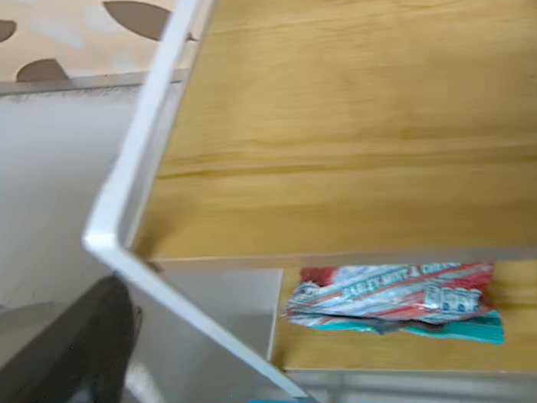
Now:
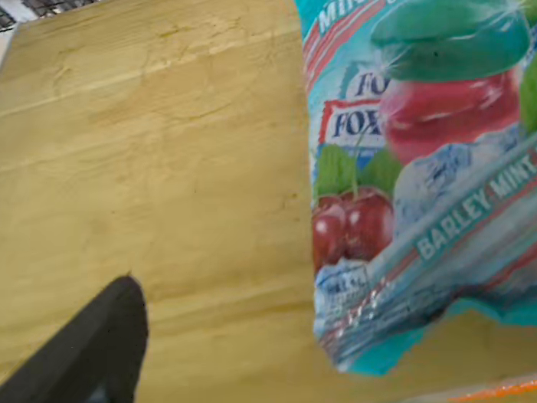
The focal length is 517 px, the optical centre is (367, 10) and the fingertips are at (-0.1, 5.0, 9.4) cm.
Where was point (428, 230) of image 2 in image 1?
out of view
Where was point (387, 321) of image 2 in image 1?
out of view
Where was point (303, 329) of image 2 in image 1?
out of view
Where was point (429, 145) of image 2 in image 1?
out of view
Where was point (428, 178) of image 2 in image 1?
out of view
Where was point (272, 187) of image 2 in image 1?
[511, 67]
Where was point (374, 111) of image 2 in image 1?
out of view
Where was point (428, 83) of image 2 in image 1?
out of view
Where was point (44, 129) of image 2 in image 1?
[280, 2]
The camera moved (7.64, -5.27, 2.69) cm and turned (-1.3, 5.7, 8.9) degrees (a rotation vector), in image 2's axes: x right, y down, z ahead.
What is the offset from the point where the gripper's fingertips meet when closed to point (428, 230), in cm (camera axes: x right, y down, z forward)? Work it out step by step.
In image 1: out of view, so can't triangulate
Depth: about 13.6 cm
Right of the camera: about 1.6 cm
Down from the camera: about 5.4 cm
Offset = (right, down, depth) - fingertips = (1.6, 5.4, 13.6) - (-0.1, 5.0, 9.4) = (1.7, 0.4, 4.2) cm
Would the fingertips close on that exact spot? no
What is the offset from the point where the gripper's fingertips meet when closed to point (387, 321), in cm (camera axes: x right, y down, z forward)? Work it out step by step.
In image 1: out of view, so can't triangulate
Depth: about 13.3 cm
Right of the camera: about 0.5 cm
Down from the camera: about 7.5 cm
Offset = (right, down, depth) - fingertips = (0.5, 7.5, 13.3) - (-0.1, 5.0, 9.4) = (0.6, 2.5, 3.9) cm
Would the fingertips close on that exact spot? no
